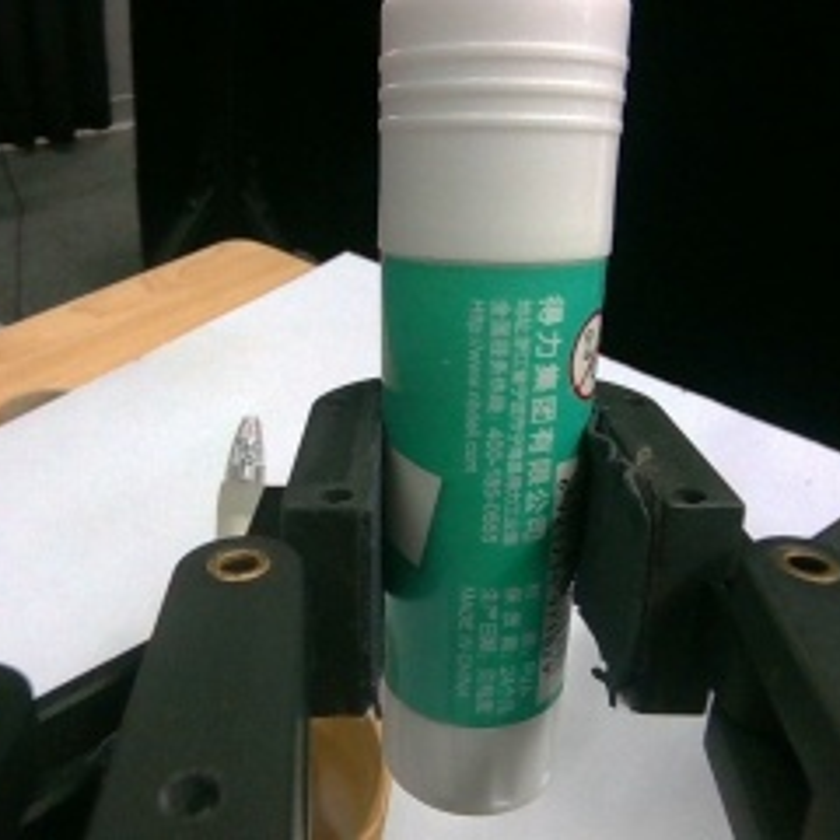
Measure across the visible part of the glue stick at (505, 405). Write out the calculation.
Real size: about 2.4 cm
Endpoints: (388, 401), (591, 409)
Apparent size = sqrt((591 - 388)^2 + (409 - 401)^2) = 203 px
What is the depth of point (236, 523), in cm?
17.6
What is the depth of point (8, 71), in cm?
204.9
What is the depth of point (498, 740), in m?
0.098
